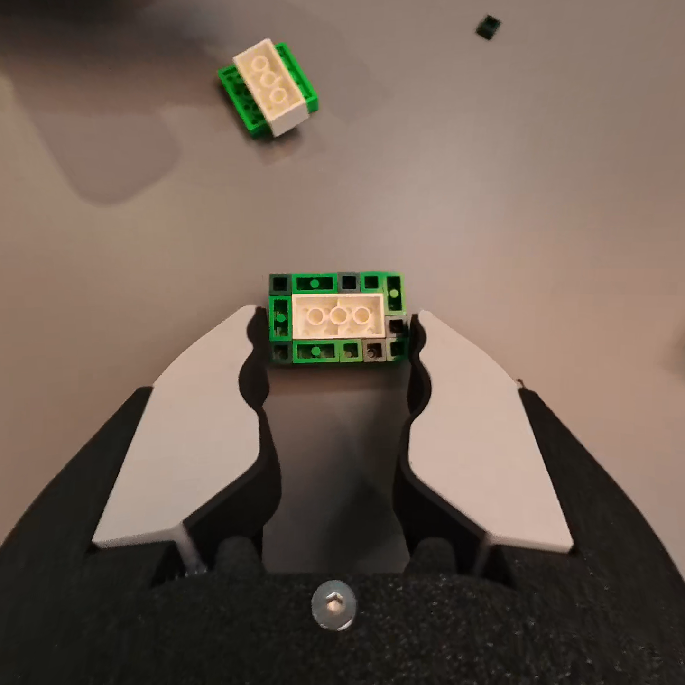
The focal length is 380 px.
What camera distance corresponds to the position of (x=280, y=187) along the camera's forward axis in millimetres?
160

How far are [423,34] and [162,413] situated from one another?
0.195m

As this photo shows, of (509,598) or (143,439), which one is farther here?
(143,439)

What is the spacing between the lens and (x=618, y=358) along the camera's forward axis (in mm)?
149

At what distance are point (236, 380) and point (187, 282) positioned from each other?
0.259ft

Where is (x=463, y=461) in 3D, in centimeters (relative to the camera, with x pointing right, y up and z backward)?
(2.3, -2.3, -7.4)

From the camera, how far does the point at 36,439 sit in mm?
142

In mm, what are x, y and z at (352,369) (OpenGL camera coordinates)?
(4, -10, -148)

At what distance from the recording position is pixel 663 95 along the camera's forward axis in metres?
0.168

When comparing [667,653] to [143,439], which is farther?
[143,439]

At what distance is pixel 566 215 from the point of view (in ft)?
0.521

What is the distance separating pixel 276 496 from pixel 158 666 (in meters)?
0.036

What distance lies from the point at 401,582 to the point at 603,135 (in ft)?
0.641

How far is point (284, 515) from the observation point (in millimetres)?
139

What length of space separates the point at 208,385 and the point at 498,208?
136 millimetres

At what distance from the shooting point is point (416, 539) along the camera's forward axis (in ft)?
0.247

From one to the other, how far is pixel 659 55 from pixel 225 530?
0.822ft

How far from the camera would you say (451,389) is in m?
0.091

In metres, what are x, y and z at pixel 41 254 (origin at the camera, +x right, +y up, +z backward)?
(-0.123, 0.036, -0.154)

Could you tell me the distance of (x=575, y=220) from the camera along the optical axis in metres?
0.158
